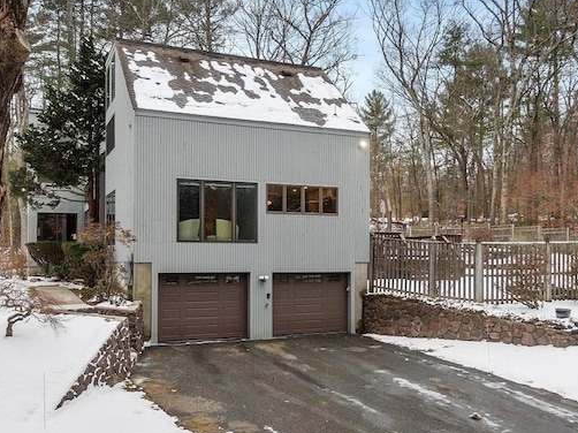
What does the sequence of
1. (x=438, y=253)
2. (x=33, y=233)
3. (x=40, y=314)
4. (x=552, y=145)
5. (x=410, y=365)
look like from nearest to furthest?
(x=40, y=314)
(x=410, y=365)
(x=438, y=253)
(x=33, y=233)
(x=552, y=145)

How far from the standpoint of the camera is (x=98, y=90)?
1760cm

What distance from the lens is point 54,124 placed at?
17.0 m

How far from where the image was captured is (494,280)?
35.0 feet

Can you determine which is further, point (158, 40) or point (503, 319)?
point (158, 40)

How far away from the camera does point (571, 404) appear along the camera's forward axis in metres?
6.85

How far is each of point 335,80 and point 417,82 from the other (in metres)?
5.58

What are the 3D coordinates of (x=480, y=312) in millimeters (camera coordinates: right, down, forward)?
(3931, 1972, 10439)

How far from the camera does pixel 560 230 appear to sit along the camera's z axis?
2122cm

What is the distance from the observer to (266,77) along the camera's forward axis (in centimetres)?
1531

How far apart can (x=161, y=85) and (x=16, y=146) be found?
49.5ft

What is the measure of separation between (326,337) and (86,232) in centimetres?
627

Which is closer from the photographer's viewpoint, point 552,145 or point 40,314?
point 40,314

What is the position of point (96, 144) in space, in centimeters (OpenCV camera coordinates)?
(-633, -236, 1737)

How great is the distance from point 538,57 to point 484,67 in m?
2.79

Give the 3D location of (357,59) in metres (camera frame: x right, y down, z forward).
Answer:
(3.41, -7.78, 25.72)

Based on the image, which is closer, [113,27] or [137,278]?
[137,278]

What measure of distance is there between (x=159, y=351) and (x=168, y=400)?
392 centimetres

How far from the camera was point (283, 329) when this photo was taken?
13.1 metres

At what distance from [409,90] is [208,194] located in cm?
1935

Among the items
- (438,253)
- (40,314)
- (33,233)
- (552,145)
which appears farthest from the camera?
(552,145)

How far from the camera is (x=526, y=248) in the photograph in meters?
10.5

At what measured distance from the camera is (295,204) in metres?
13.4
